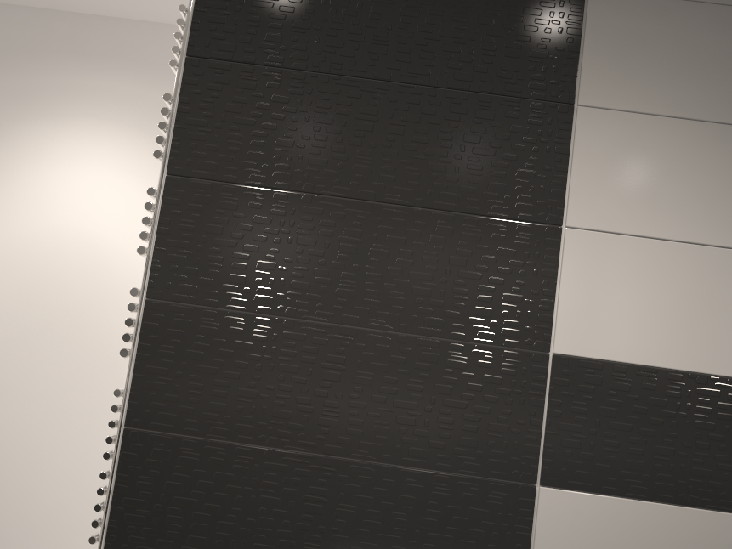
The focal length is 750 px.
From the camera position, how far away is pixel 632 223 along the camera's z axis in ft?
5.51

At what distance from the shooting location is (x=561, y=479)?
5.32ft

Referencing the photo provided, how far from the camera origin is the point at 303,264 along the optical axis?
5.43ft

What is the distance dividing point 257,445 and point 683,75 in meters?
1.26

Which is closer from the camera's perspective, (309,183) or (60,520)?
(309,183)

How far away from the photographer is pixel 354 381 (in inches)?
64.3

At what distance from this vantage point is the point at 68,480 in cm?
275

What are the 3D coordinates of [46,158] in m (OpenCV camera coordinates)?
(-1.24, -0.45, 2.87)

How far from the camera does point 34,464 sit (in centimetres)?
276

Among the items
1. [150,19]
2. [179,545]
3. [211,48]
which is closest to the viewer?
[179,545]

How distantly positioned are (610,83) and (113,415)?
207 cm

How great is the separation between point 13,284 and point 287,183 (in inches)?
65.1

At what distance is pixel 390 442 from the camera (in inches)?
63.9

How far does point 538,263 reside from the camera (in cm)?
167

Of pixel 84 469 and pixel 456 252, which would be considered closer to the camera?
pixel 456 252

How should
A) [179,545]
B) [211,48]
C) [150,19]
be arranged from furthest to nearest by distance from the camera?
[150,19]
[211,48]
[179,545]

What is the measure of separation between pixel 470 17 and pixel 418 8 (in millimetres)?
121

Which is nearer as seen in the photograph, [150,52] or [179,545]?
[179,545]

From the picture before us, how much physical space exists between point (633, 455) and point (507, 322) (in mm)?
384

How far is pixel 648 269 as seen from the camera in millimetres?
1671

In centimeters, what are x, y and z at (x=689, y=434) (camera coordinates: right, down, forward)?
(69, 34, 164)

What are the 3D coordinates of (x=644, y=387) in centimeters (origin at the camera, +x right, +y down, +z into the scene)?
(60, 24, 165)

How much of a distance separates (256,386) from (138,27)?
1904 mm
